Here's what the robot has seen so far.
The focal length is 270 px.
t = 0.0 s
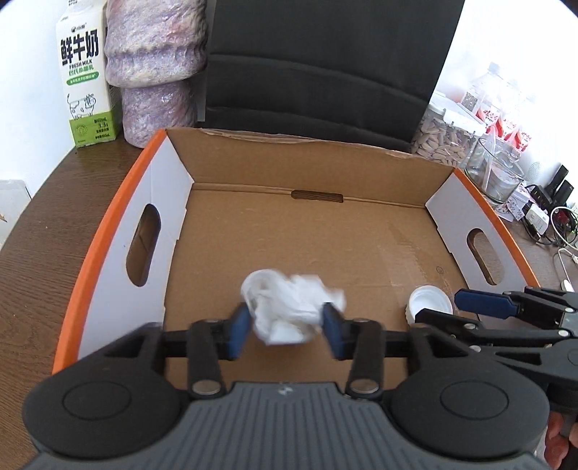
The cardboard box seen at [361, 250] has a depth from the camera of 25.3 cm.
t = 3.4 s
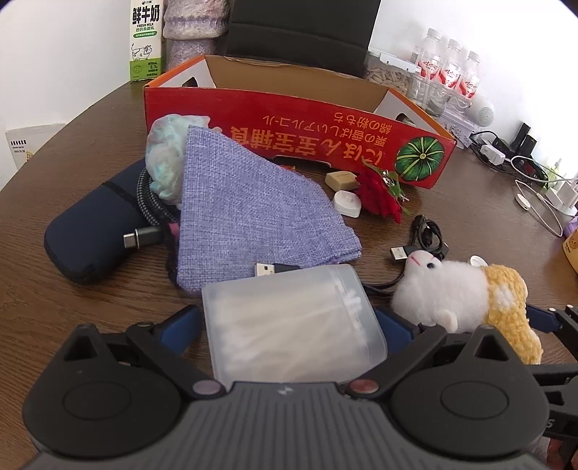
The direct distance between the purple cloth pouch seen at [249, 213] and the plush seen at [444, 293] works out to 13.4 cm.
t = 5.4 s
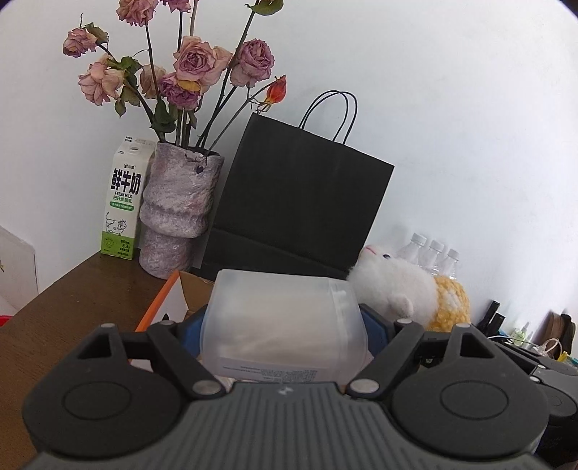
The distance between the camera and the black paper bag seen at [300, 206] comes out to 43.5 cm.
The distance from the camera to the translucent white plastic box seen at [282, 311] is 11.8 cm.
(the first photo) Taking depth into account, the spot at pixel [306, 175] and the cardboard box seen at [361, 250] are 9.4 cm apart.
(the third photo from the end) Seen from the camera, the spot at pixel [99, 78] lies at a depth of 23.8 cm.
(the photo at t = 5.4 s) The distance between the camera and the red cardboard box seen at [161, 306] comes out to 29.2 cm.
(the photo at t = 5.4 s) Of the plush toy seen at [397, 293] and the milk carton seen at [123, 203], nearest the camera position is the plush toy.
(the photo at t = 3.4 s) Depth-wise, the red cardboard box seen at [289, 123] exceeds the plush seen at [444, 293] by 9.0 cm.
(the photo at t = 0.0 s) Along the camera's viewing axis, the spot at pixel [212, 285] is 20.2 cm out.
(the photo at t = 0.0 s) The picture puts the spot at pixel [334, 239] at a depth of 25.6 cm.
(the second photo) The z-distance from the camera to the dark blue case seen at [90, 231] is 14.8 cm.
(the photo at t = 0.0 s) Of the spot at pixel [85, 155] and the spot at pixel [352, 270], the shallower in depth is the spot at pixel [352, 270].
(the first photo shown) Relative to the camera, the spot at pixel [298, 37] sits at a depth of 21.7 cm.
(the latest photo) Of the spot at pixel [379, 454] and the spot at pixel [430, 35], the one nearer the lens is the spot at pixel [379, 454].
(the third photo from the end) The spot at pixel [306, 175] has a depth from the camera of 27.3 cm.
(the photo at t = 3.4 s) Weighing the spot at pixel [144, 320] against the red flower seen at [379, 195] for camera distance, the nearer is the spot at pixel [144, 320].
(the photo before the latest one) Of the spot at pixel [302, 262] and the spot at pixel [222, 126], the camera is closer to the spot at pixel [302, 262].
